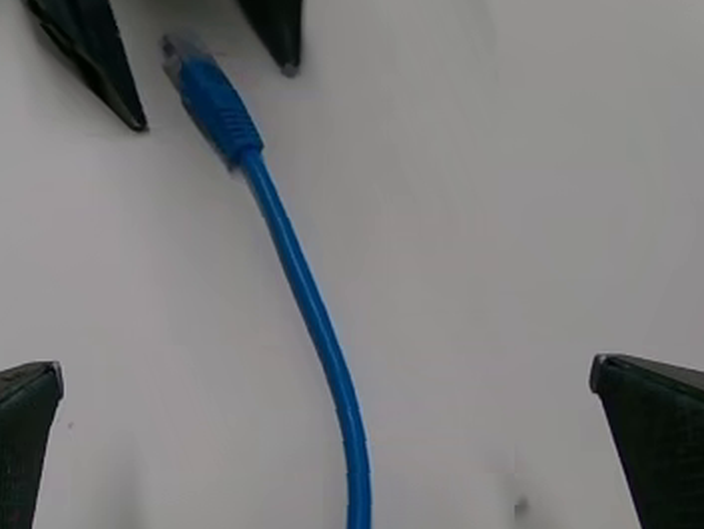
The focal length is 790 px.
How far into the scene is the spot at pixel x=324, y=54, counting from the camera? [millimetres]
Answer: Roughly 237 mm from the viewpoint.
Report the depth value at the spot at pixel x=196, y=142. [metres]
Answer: Roughly 0.205 m.
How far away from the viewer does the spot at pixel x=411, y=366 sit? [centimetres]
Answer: The camera is 18.3 cm from the spot at pixel x=411, y=366.
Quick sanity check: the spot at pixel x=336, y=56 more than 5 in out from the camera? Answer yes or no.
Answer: Yes
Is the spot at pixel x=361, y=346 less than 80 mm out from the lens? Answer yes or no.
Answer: No
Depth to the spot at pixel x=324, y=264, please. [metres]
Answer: Maybe 0.195 m.
